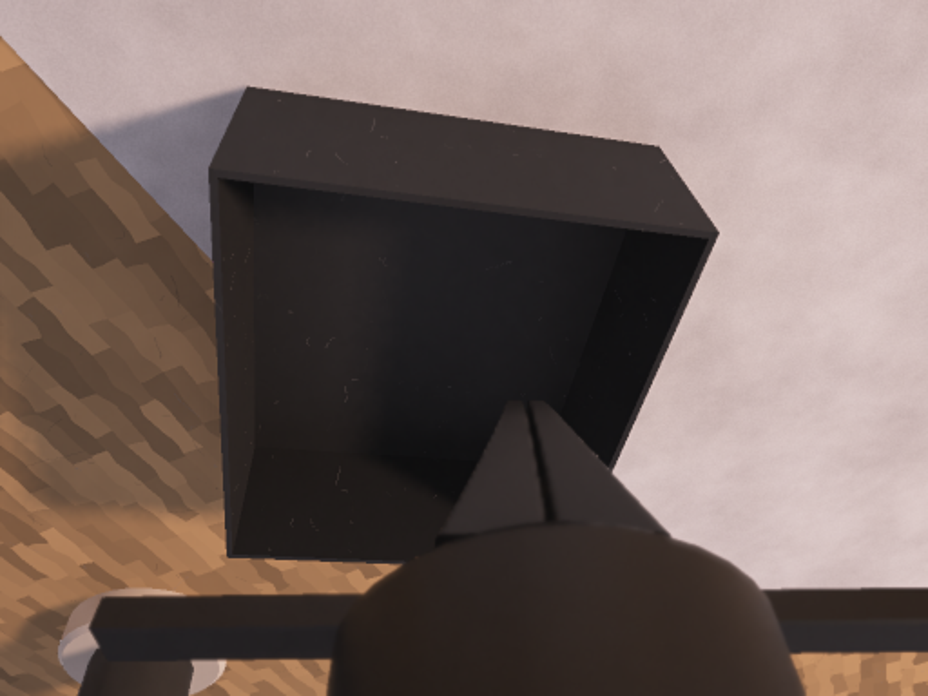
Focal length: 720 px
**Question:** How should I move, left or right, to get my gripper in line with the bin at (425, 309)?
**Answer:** Left for the bin at (425, 309).

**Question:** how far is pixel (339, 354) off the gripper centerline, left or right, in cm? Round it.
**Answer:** That's 6 centimetres left.

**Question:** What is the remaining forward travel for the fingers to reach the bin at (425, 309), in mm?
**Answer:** 129 millimetres along the approach axis.

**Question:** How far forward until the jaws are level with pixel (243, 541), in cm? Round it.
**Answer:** Estimated 7 centimetres.

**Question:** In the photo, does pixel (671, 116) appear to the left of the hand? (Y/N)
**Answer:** N

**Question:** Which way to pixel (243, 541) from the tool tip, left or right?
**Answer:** That's left.

